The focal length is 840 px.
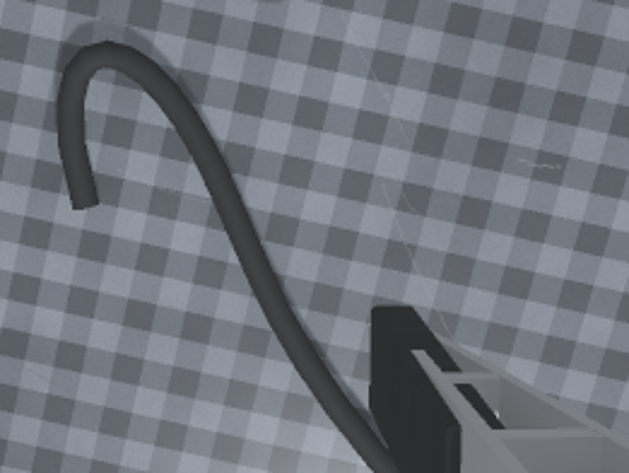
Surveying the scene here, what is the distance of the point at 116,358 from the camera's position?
22.3cm

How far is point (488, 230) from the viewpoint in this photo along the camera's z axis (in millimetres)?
225

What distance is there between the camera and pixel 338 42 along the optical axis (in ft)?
0.677

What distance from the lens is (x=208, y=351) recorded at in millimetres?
225

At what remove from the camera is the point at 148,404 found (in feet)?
0.747

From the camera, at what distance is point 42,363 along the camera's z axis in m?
0.221

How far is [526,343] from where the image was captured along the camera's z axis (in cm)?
23.5

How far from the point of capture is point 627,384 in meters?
0.241

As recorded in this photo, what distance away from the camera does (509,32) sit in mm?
211
